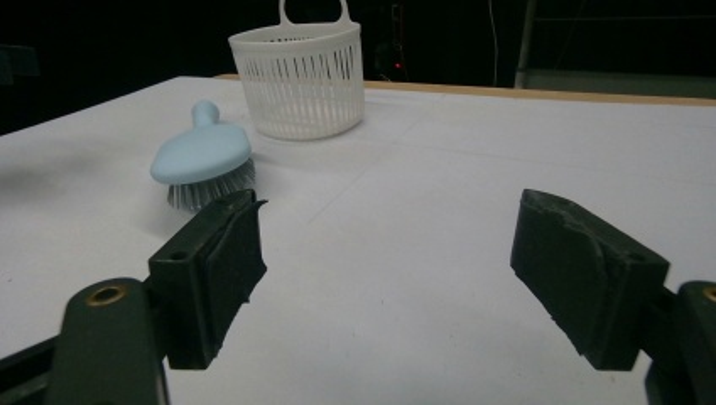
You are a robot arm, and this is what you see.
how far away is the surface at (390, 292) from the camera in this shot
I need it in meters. 0.189 meters
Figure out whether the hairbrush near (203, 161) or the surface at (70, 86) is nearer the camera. the hairbrush near (203, 161)
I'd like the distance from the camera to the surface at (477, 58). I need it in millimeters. 1596 millimeters
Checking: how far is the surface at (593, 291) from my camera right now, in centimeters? 7.3 centimeters
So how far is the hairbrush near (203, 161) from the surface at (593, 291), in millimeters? 225 millimeters
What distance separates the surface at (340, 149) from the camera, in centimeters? 34.1 centimeters
